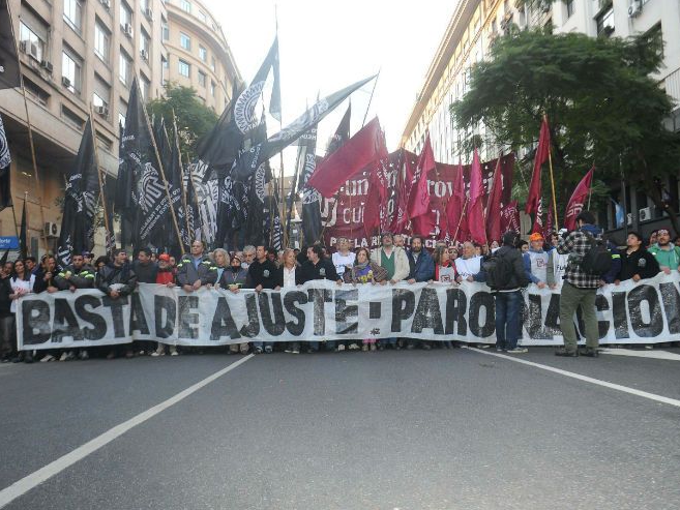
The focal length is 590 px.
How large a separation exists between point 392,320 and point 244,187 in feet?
18.4

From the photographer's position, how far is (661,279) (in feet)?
31.2

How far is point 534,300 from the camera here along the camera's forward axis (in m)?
9.79

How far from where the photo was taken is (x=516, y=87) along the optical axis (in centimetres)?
2002

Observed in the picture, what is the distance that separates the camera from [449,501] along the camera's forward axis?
2597mm

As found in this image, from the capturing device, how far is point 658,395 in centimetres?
484

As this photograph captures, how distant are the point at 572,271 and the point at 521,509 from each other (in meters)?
6.29

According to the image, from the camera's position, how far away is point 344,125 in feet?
46.2

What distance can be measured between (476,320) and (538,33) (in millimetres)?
14313

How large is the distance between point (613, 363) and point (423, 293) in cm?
357

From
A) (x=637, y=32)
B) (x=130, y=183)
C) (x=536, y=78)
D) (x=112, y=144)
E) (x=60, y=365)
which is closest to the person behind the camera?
(x=60, y=365)

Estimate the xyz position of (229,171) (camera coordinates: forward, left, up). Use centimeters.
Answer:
(1275, 239, 181)

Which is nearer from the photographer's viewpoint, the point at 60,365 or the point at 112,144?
the point at 60,365

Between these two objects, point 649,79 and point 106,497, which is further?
point 649,79

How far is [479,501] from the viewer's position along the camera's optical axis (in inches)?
102

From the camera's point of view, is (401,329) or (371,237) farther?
(371,237)

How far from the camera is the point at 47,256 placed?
34.8 feet

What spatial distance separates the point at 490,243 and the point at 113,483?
12847 millimetres

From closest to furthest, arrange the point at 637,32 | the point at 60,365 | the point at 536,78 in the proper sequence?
the point at 60,365 → the point at 536,78 → the point at 637,32

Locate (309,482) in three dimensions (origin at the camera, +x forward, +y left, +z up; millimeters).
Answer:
(2883, 147, -1110)

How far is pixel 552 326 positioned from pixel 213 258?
606cm

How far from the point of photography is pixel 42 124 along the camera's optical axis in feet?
73.6

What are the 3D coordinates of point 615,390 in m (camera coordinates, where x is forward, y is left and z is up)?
(5.14, -2.36, -1.16)
